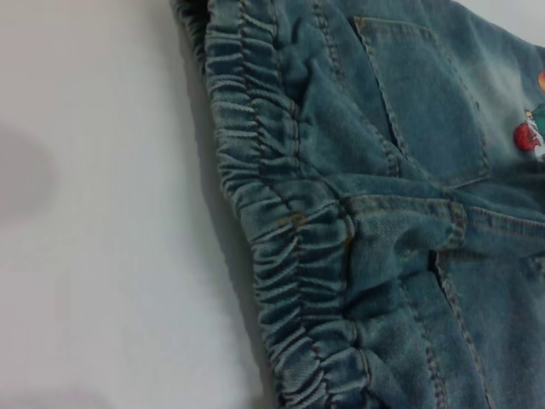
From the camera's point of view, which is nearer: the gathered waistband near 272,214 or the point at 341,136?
gathered waistband near 272,214

